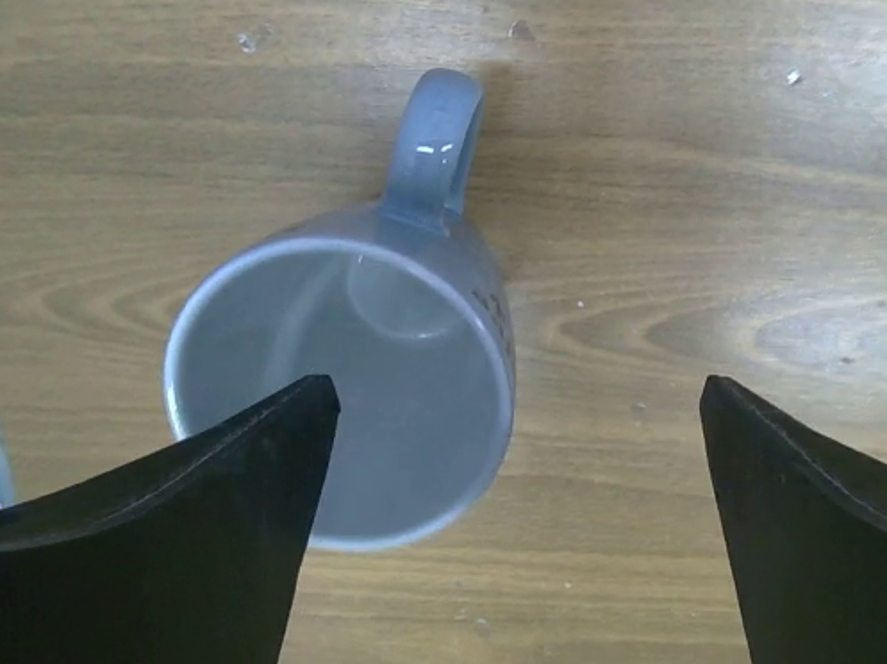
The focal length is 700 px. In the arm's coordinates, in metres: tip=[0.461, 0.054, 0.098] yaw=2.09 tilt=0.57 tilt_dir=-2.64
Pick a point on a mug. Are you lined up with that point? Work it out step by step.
Mug: at (377, 295)
Going straight down, the gripper lands at: (517, 391)
Error right in the image ≈ -0.046 m
Error up in the image ≈ 0.001 m
Image right, in the arm's axes = (cos(yaw), sin(yaw)) = (cos(2.09), sin(2.09)) = (-0.496, 0.868)
Image up, in the arm's axes = (-sin(yaw), cos(yaw)) = (-0.868, -0.496)
Move = error right × image right + error up × image up = -0.046 × (-0.496, 0.868) + 0.001 × (-0.868, -0.496) = (0.022, -0.040) m
Target = tip + move = (0.461, 0.054) + (0.022, -0.040) = (0.483, 0.014) m
Length of the move = √(0.022² + (-0.040)²) = 0.046 m
Lined up (within 0.02 m)? 0.046 ≥ 0.02, so no
